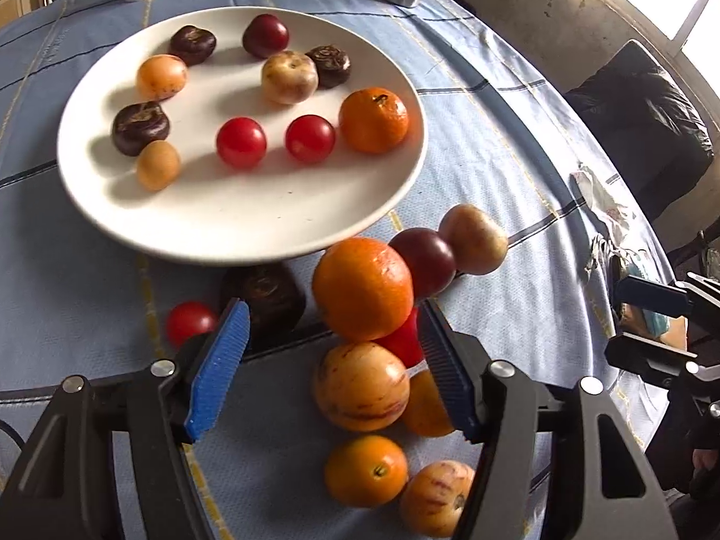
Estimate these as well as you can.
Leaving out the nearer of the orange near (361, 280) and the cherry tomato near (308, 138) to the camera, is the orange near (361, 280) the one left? No.
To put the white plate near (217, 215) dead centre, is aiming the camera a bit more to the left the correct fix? Yes.
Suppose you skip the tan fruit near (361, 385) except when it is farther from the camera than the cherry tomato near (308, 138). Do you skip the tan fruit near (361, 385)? Yes.
